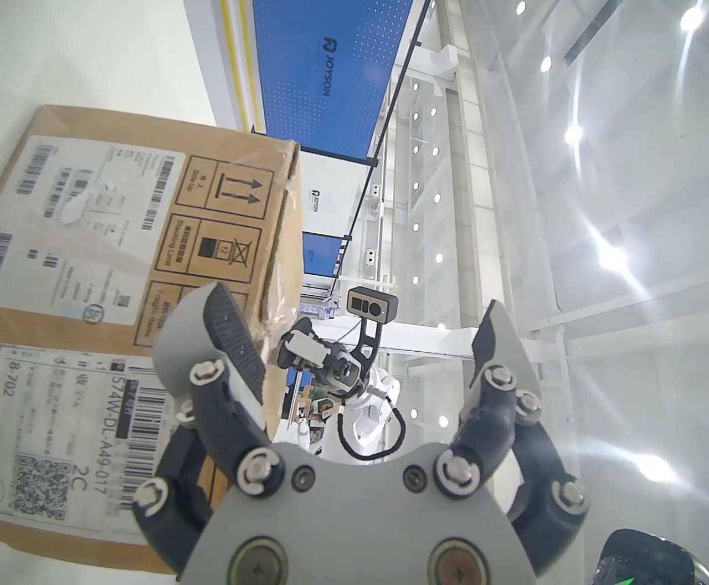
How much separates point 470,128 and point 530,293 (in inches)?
184.80

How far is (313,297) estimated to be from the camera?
18.489 ft

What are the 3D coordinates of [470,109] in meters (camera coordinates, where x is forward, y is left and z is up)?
(7.157, -2.987, 5.084)

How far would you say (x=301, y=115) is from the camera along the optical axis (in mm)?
2064

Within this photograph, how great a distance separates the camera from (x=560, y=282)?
554.7 cm

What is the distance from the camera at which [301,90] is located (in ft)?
6.198

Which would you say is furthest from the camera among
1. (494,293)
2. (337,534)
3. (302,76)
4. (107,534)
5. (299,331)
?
(494,293)

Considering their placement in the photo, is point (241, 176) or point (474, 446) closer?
point (474, 446)

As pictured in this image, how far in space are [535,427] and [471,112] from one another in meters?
9.175

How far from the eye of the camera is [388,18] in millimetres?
1462

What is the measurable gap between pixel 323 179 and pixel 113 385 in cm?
282.2

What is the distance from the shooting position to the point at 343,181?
2.649 meters

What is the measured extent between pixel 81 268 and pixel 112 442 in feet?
0.242

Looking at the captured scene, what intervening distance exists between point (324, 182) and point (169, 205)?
9.124 feet

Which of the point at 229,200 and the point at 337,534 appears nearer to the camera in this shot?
the point at 337,534

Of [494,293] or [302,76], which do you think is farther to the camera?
[494,293]

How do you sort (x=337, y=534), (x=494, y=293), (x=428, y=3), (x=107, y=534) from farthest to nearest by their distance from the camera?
(x=494, y=293), (x=428, y=3), (x=107, y=534), (x=337, y=534)

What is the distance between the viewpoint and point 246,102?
1934 mm

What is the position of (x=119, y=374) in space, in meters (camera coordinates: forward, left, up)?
(0.098, 0.095, -0.032)

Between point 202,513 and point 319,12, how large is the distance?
2.227 meters

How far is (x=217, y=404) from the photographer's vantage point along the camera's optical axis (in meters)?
0.070

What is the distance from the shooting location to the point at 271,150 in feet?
0.473

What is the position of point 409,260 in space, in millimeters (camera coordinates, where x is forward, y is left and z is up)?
(8221, -1464, 992)
